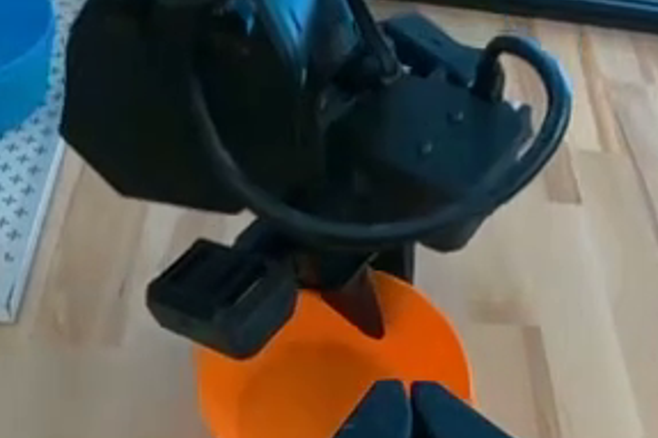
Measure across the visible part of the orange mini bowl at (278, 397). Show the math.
True size ≈ 12.0 cm
Opposite edges: (212, 431), (443, 318)
Apparent size = √((443 - 212)² + (431 - 318)²) = 257 px
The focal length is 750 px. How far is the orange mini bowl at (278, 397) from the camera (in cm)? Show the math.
Distance from the camera = focal length · true size / apparent size = 750 · 12.0 / 257 = 35.0 cm
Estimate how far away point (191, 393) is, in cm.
35.6
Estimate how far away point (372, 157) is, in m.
0.245
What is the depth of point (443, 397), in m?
0.099
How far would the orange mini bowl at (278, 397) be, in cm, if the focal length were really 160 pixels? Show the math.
Distance from the camera = focal length · true size / apparent size = 160 · 12.0 / 257 = 7.5 cm
